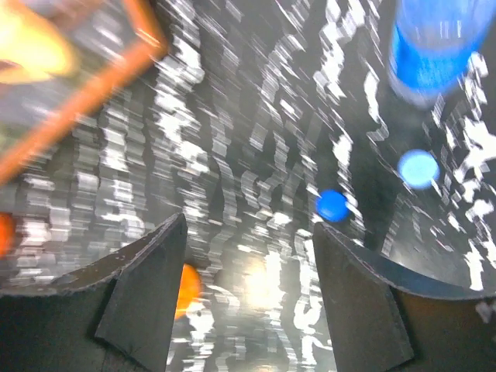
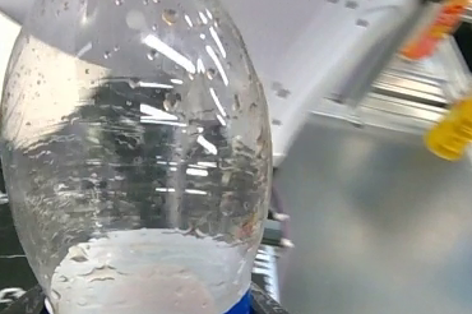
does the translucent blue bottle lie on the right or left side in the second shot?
left
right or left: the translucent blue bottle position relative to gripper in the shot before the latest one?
right
